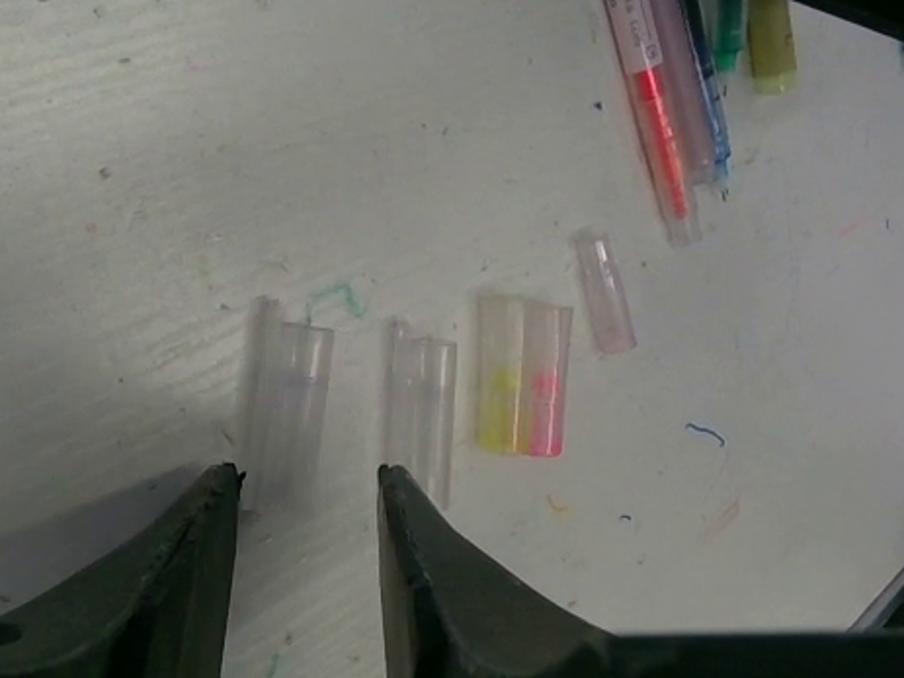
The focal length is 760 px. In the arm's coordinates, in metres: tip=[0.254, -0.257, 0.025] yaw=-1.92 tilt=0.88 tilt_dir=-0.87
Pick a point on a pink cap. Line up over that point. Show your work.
Pink cap: at (547, 381)
Spot straight below the gripper: (274, 459)
Gap right in the picture ≈ 0.081 m
Gap up in the picture ≈ 0.010 m
Picture right, in the arm's axes = (cos(yaw), sin(yaw)) = (cos(-1.92), sin(-1.92)) = (-0.342, -0.940)
Picture up, in the arm's axes = (-sin(yaw), cos(yaw)) = (0.940, -0.342)
Move = gap right × picture right + gap up × picture up = 0.081 × (-0.342, -0.940) + 0.010 × (0.940, -0.342) = (-0.018, -0.080) m
New position = tip + move = (0.254, -0.257) + (-0.018, -0.080) = (0.236, -0.337) m
Distance to move = √((-0.018)² + (-0.080)²) = 0.082 m
Lined up before moving (within 0.02 m)? 0.082 ≥ 0.02, so no
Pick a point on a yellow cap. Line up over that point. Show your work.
Yellow cap: at (500, 378)
Spot straight below the gripper: (274, 459)
Gap right in the picture ≈ 0.064 m
Gap up in the picture ≈ 0.013 m
Picture right, in the arm's axes = (cos(yaw), sin(yaw)) = (cos(-1.92), sin(-1.92)) = (-0.342, -0.940)
Picture up, in the arm's axes = (-sin(yaw), cos(yaw)) = (0.940, -0.342)
Move = gap right × picture right + gap up × picture up = 0.064 × (-0.342, -0.940) + 0.013 × (0.940, -0.342) = (-0.010, -0.065) m
New position = tip + move = (0.254, -0.257) + (-0.010, -0.065) = (0.244, -0.322) m
Distance to move = √((-0.010)² + (-0.065)²) = 0.066 m
Lined up before moving (within 0.02 m)? 0.066 ≥ 0.02, so no
